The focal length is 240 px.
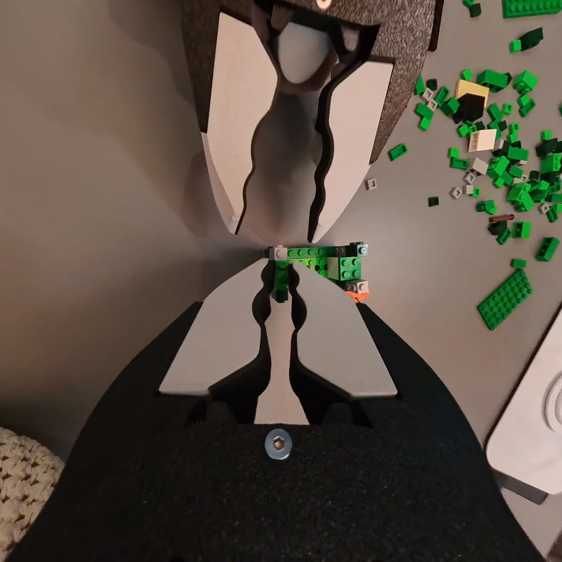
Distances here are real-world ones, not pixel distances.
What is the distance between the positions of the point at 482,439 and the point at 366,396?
326mm

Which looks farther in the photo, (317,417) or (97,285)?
(317,417)

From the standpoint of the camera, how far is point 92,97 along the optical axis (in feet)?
0.502

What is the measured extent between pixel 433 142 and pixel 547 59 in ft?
0.482

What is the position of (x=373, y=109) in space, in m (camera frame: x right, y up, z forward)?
(0.044, 0.081, 0.112)

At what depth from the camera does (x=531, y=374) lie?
266 mm

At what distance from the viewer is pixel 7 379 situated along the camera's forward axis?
161 mm

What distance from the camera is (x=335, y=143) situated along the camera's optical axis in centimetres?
11.9

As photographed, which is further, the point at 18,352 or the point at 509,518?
the point at 18,352

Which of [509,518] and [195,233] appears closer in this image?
[509,518]

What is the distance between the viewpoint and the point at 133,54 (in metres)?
0.155

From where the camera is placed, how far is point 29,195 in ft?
0.499

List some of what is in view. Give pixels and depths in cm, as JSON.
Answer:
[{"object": "white tray", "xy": [529, 425], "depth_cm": 27.5}, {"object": "green baseplate", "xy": [505, 299], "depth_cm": 24.4}]

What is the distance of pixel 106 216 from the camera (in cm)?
16.3

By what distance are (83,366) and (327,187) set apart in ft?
0.679

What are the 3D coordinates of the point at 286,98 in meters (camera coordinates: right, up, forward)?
(0.004, 0.139, 0.179)

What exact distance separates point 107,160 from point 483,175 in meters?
0.319

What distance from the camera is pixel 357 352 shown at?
0.244 feet
